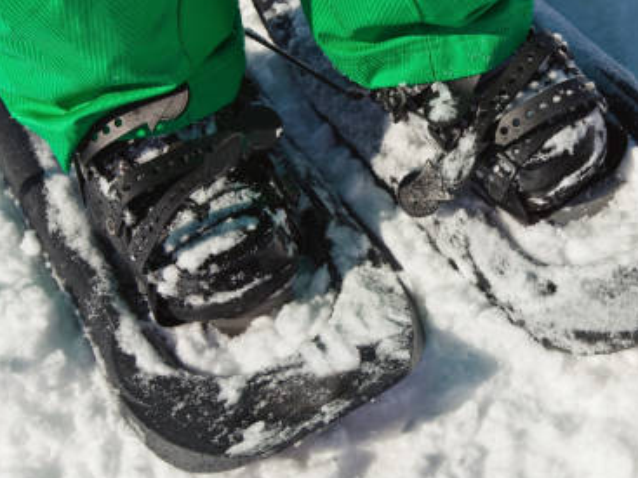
Question: Looking at this photo, what's the depth of the black plastic strap at 202,176? Tell me briefly.
Answer: Estimated at 74.7 cm.

Question: How much is the width of the black plastic strap at 202,176? Answer in a sentence.
Answer: I'd say 3.2 cm.

Question: How wide must the gripper open to fit around the black boot at 511,132? Answer in a sentence.
Answer: That'd be about 11.5 cm.

Question: What distance is the black boot at 511,132 from the camera at? Tell me briefly.
Answer: Maybe 80.0 cm.

Question: How long would a straight line from the black boot at 511,132 to the snowshoe strap at 503,129 be? Answer in a sentence.
Answer: The distance is about 0.7 cm.

